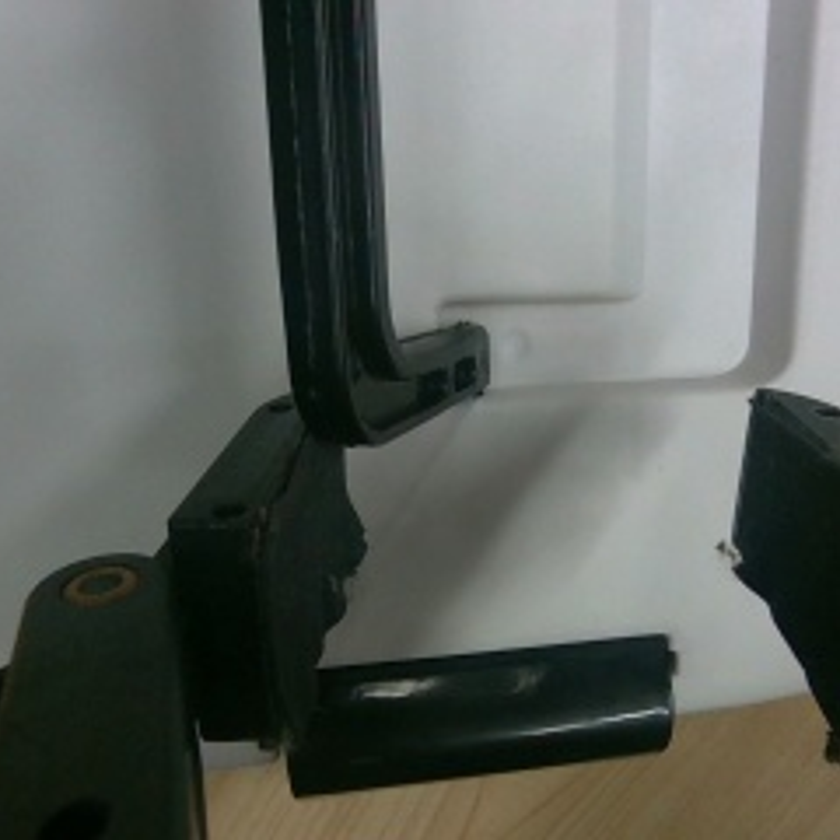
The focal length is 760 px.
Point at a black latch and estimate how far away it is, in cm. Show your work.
Pixel: (488, 712)
Edge pixels: (475, 655), (487, 770)
Apparent span = √((487 - 475)² + (770 - 655)²) = 116 px
True span ≈ 2.0 cm
Depth = focal length × true span / apparent span = 760 × 2.0 / 116 = 13.1 cm
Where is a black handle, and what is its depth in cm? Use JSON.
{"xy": [327, 246], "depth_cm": 6.7}
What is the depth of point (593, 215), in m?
0.12
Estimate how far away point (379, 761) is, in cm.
12.9
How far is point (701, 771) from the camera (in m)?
0.17
